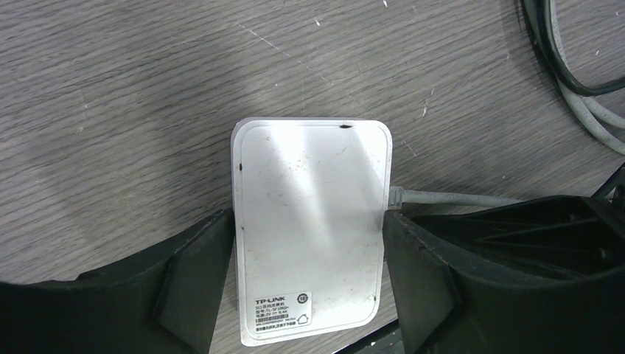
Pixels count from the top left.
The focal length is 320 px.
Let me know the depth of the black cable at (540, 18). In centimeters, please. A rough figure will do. 16 cm
